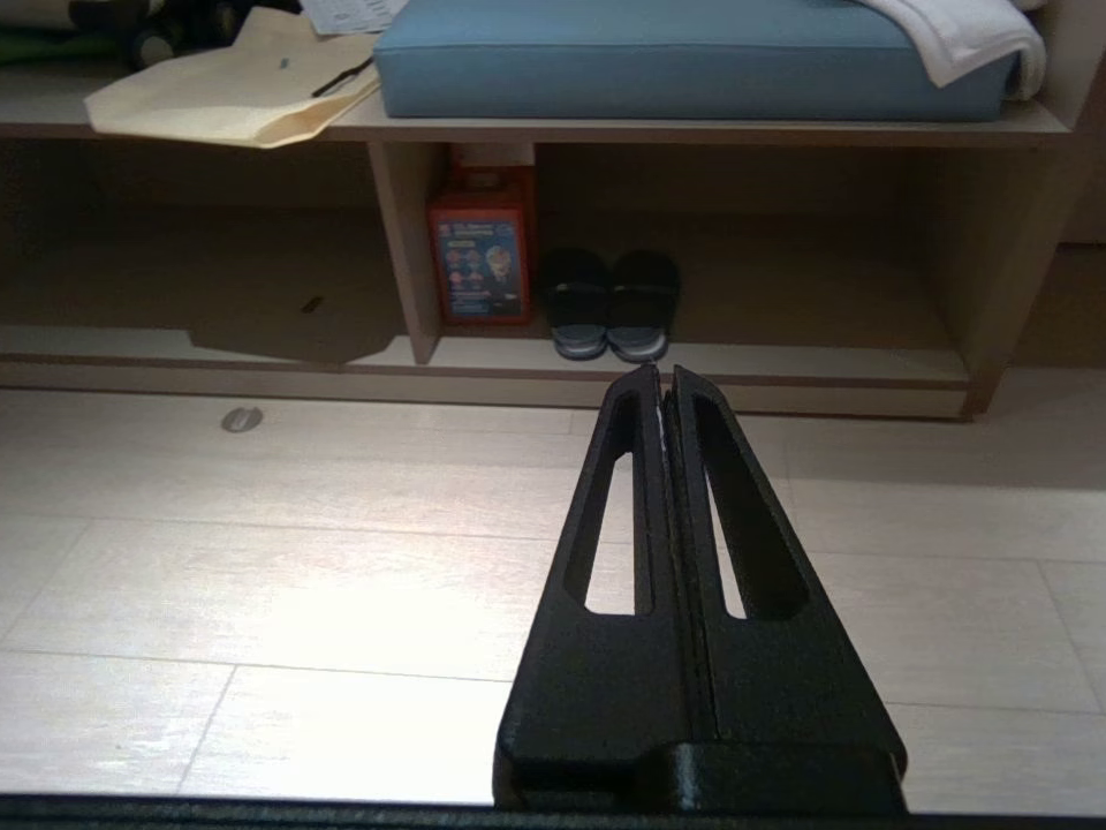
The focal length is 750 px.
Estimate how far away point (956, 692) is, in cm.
79.0
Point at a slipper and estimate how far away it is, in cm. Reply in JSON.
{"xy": [648, 280], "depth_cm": 119.9}
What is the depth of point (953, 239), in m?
1.127
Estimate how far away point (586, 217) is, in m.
1.411
